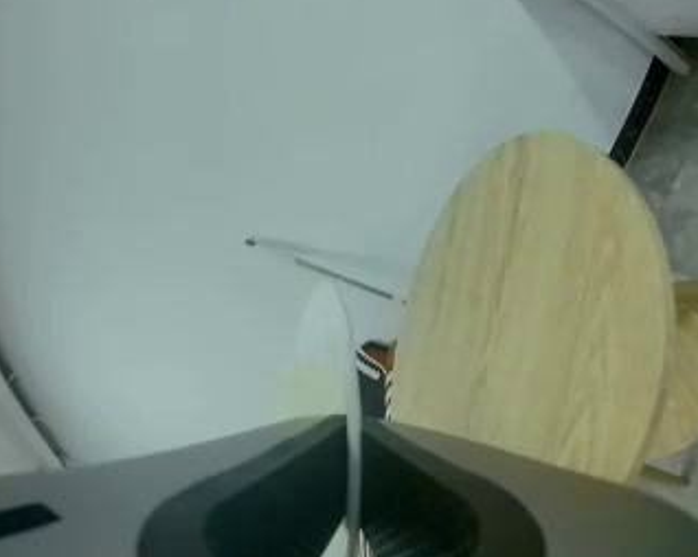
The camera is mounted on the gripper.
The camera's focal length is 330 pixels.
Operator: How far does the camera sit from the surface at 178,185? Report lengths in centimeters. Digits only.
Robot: 95.3
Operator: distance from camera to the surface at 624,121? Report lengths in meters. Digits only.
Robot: 0.809
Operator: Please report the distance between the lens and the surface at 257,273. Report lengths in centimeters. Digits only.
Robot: 113.7
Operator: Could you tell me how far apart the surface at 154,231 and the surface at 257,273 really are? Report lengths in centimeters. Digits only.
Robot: 38.8
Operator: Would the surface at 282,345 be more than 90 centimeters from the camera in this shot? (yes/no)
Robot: Yes.
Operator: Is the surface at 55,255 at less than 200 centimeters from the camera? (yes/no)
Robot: Yes.
